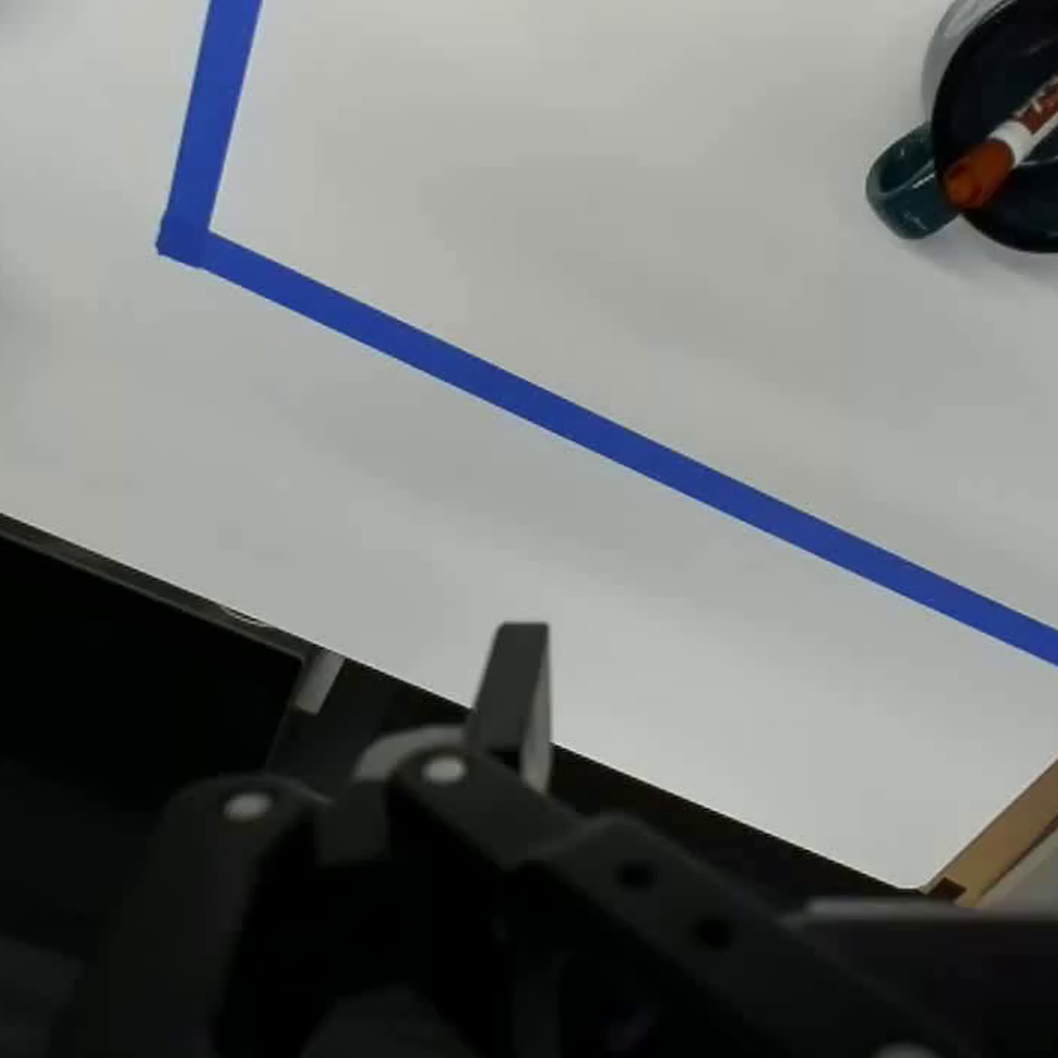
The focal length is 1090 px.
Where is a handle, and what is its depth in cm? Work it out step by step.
Pixel: (912, 206)
Opposite edges: (892, 144), (921, 236)
Size in the image = sqrt((921 - 892)**2 + (236 - 144)**2) = 96 px
True size ~ 4.6 cm
Distance = focal length * true size / size in the image = 1090 * 4.6 / 96 = 52.2 cm
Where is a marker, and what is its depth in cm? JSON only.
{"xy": [972, 181], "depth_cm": 43.0}
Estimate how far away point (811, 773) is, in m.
0.75
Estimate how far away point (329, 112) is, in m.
0.55
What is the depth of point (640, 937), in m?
0.08
